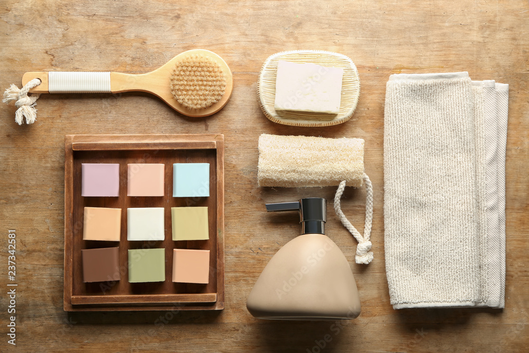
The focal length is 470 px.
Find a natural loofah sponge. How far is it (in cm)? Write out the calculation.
Pixel: (310, 161)
Opposite edges: (259, 160), (363, 162)
Size in pixels = √((363 − 259)² + (162 − 160)²) = 104 px
Real size ≈ 13.5 cm
Distance = focal length × real size ÷ size in pixels = 470 × 13.5 ÷ 104 = 61.0 cm
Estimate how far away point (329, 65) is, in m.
0.63
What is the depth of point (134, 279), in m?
0.61
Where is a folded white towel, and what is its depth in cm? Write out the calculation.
Pixel: (444, 190)
Opposite edges: (443, 74), (446, 306)
Size in pixels = √((446 − 443)² + (306 − 74)²) = 232 px
Real size ≈ 30.8 cm
Distance = focal length × real size ÷ size in pixels = 470 × 30.8 ÷ 232 = 62.4 cm
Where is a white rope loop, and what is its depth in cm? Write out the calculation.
Pixel: (368, 225)
Opposite edges: (345, 180), (366, 264)
Size in pixels = √((366 − 345)² + (264 − 180)²) = 87 px
Real size ≈ 11.5 cm
Distance = focal length × real size ÷ size in pixels = 470 × 11.5 ÷ 87 = 62.1 cm
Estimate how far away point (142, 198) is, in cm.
63.1
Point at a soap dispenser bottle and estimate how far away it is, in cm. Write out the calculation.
Pixel: (306, 273)
Opposite edges: (301, 319), (313, 197)
Size in pixels = √((313 − 301)² + (319 − 197)²) = 123 px
Real size ≈ 14.7 cm
Distance = focal length × real size ÷ size in pixels = 470 × 14.7 ÷ 123 = 56.2 cm
